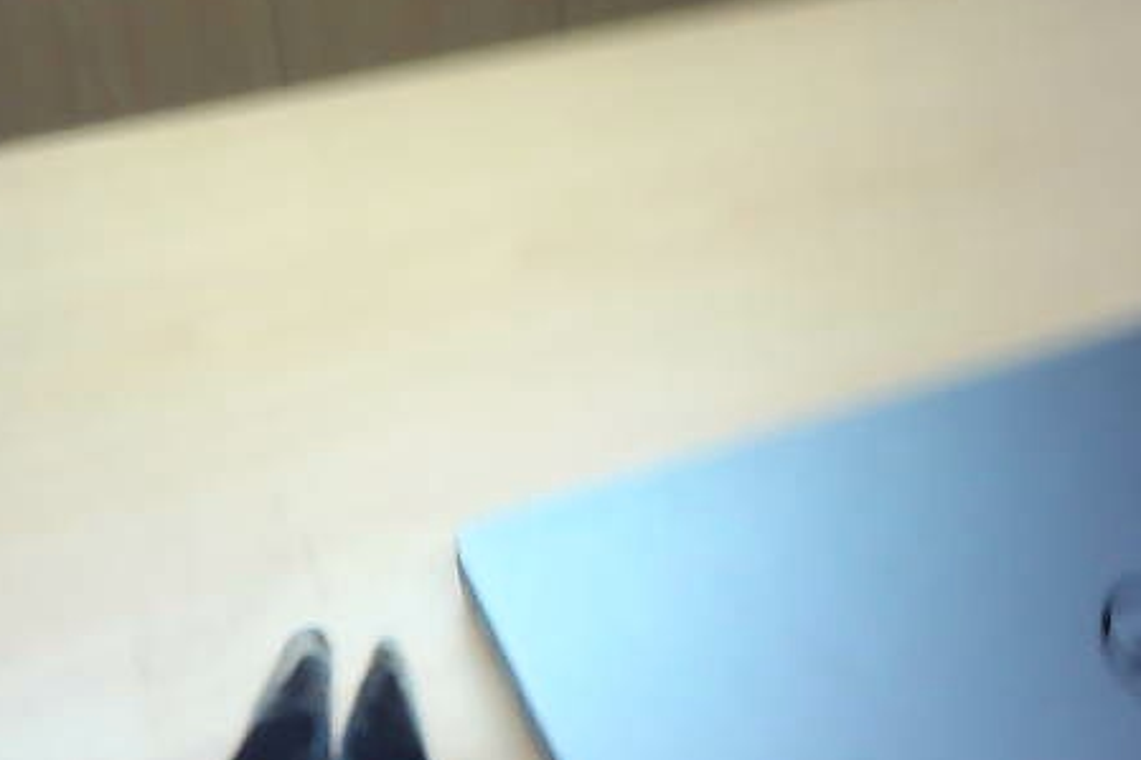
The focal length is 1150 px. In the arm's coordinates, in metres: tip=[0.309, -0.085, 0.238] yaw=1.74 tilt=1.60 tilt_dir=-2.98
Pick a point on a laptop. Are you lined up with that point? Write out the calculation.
Laptop: at (946, 611)
Going straight down, the gripper lands: below the picture
Gap right in the picture: about 0.128 m
Gap up in the picture: about 0.165 m
Picture right, in the arm's axes = (cos(yaw), sin(yaw)) = (cos(1.74), sin(1.74)) = (-0.168, 0.986)
Picture up, in the arm's axes = (-sin(yaw), cos(yaw)) = (-0.986, -0.168)
Move = gap right * picture right + gap up * picture up = 0.128 * (-0.168, 0.986) + 0.165 * (-0.986, -0.168) = (-0.184, 0.098) m
New position = tip + move = (0.309, -0.085) + (-0.184, 0.098) = (0.125, 0.013) m
Length of the move = sqrt((-0.184)^2 + 0.098^2) = 0.208 m
Lined up (within 0.02 m)? 0.208 >= 0.02, so no
